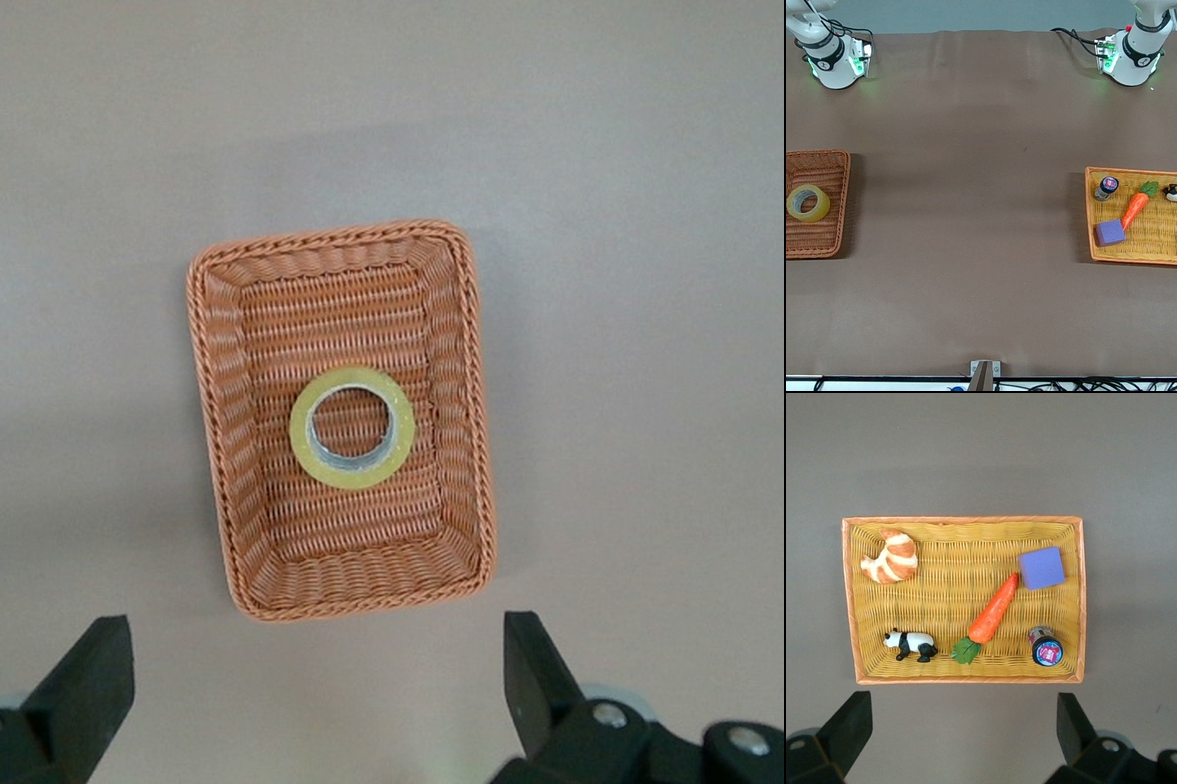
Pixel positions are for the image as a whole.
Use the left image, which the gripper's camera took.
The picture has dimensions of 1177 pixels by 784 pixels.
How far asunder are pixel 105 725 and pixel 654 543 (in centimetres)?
62.7

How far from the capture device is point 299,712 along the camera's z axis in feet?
2.129

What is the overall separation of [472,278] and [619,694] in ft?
1.549

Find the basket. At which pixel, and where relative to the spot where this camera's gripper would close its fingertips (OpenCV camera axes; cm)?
(223,473), offset (-13.1, 1.3, 39.1)

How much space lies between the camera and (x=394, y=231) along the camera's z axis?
0.534 m

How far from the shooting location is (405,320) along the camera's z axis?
60.2cm

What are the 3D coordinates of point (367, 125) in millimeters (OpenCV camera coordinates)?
(-22, -244, 577)

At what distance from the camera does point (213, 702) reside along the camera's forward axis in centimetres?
63.9

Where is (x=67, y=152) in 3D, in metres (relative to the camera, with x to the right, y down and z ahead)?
(-0.294, -0.217, 0.556)

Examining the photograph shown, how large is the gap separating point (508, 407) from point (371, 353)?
5.70 inches

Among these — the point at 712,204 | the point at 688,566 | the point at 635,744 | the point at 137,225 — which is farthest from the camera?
the point at 688,566

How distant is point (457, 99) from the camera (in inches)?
22.86

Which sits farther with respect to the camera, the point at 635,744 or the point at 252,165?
the point at 252,165

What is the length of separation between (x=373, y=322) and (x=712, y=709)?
55.3cm

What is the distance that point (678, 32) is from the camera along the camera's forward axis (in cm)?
59.0

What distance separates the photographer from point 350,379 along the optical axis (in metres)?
0.582

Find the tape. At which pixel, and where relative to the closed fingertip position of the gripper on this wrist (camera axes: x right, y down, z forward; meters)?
[353,426], offset (-0.019, -0.026, 0.451)

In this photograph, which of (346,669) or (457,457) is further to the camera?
(346,669)

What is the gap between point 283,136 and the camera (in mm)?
571
